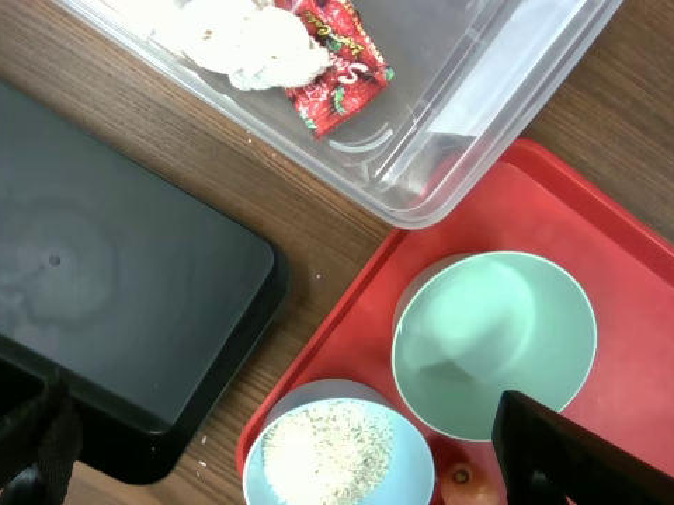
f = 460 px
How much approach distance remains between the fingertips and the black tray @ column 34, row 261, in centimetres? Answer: 19.3 cm
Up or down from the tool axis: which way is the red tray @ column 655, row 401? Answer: down
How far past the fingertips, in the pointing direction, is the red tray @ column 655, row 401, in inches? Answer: 6.9 in
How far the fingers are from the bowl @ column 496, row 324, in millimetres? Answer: 258 mm
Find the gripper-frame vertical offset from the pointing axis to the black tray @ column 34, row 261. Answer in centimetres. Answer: 6.3 cm down
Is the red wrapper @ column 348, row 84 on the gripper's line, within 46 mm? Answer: no
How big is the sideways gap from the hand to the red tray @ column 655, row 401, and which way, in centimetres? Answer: 26.7 cm right
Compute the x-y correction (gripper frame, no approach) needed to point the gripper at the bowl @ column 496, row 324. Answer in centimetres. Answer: 14.3 cm right, then 10.7 cm down
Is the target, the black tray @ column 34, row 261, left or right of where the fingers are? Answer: left
